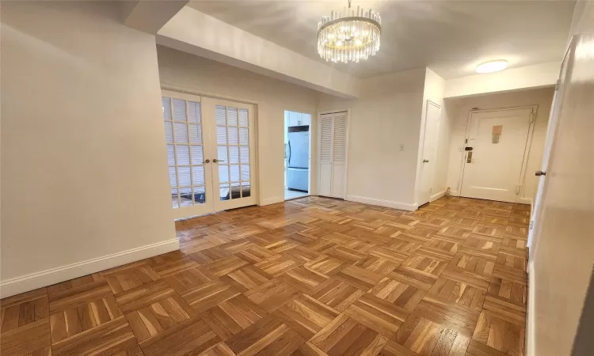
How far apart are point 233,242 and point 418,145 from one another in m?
3.06

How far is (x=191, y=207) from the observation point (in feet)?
10.6

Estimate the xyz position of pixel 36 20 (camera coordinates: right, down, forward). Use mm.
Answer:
(-1751, -1055, 1482)

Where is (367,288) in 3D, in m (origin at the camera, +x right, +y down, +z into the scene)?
(0.52, 0.83, 1.65)

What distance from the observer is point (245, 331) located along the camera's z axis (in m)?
1.26

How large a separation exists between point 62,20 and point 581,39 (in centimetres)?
316

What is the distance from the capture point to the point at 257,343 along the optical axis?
46.4 inches

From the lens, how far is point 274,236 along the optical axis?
260 cm

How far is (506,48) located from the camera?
268 centimetres

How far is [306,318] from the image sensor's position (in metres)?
1.35

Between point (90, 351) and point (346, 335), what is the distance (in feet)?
4.36

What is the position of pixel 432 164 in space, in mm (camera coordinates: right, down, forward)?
(2471, -254, 4043)

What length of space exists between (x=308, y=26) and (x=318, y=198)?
10.3ft

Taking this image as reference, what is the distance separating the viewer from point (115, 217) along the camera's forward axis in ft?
6.15

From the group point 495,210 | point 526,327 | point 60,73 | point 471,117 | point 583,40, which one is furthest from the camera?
point 471,117

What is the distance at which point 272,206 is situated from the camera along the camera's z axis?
13.2ft

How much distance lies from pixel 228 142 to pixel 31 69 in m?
2.17

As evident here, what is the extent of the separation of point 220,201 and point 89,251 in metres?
1.83

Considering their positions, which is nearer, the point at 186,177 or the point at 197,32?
the point at 197,32

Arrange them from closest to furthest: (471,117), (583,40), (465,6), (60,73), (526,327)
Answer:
(583,40), (526,327), (60,73), (465,6), (471,117)

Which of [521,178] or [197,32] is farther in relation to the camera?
[521,178]

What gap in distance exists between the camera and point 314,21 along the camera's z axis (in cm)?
217

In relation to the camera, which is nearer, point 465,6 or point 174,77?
point 465,6
